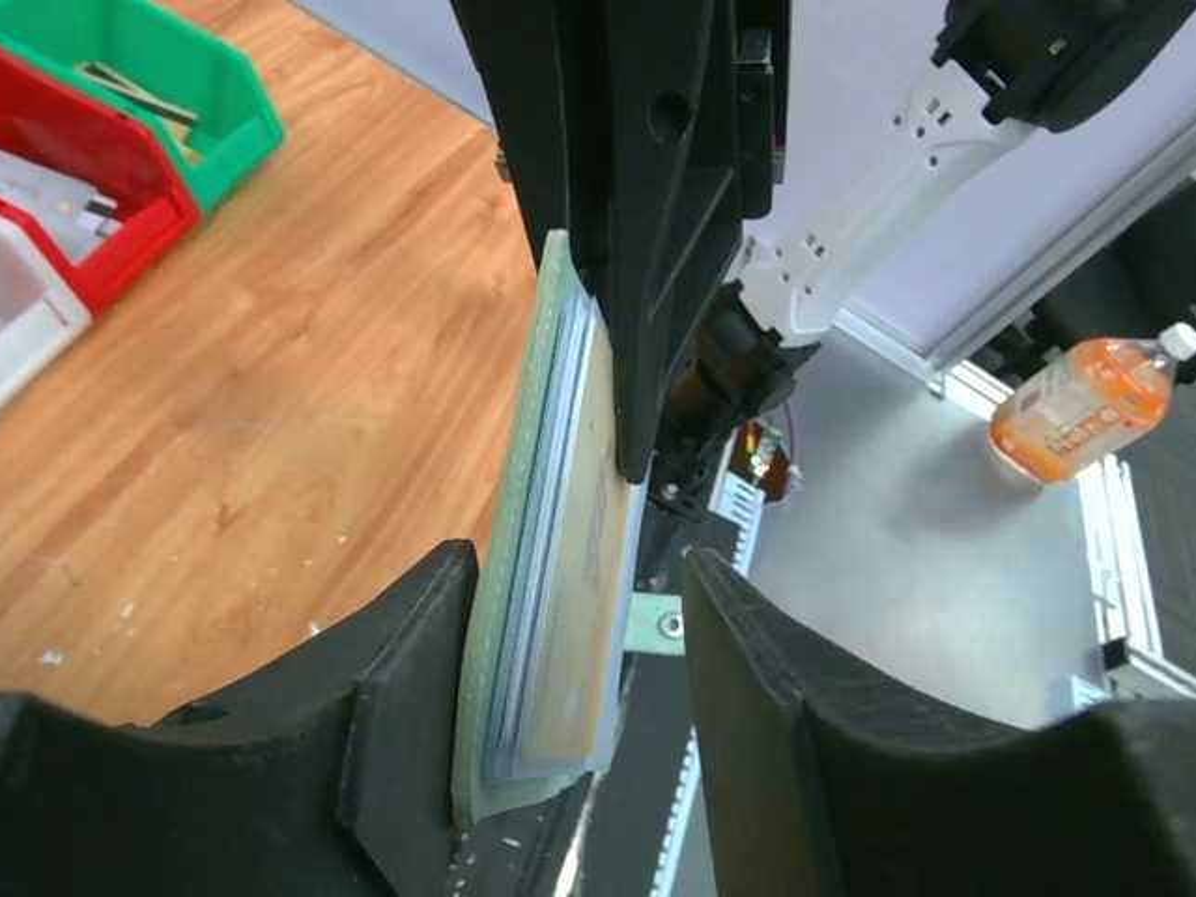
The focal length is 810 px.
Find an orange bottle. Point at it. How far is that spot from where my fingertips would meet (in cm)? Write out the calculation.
Where the fingertips would meet: at (576, 557), depth ~ 14.9 cm
Orange bottle: at (1092, 402), depth ~ 77.9 cm
Ahead = object depth - fingertip depth = 77.9 - 14.9 = 63.0 cm
Right of the fingertips ~ 49.9 cm
Down from the fingertips ~ -7.1 cm
Straight-line distance = sqrt(ahead**2 + right**2 + down**2) = sqrt(63.0**2 + 49.9**2 + (-7.1)**2) = 80.7 cm
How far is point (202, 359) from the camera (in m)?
0.54
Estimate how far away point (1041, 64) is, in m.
0.41
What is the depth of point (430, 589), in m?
0.12
